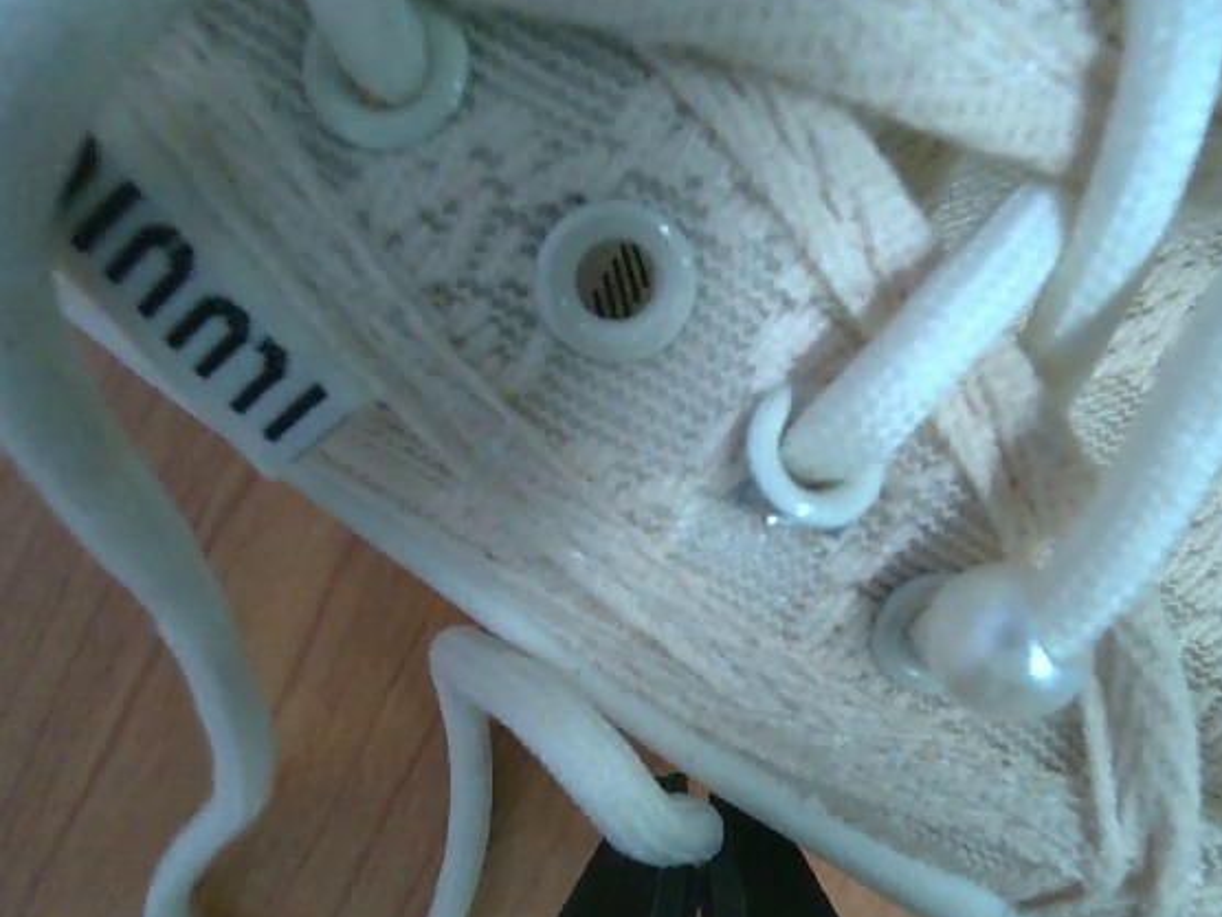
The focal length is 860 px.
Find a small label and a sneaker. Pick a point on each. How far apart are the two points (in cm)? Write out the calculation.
Small label: at (198, 313), depth ≈ 6.7 cm
Sneaker: at (875, 390), depth ≈ 6.4 cm
Gap in the image plane ≈ 5.3 cm
Depth gap = 6.7 - 6.4 = 0.3 cm
Total distance = √(gap in the image plane² + depth gap²) = √(5.3² + 0.3²) = 5.3 cm
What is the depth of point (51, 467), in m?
0.07
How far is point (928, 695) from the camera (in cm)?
7.2
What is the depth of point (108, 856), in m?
0.11
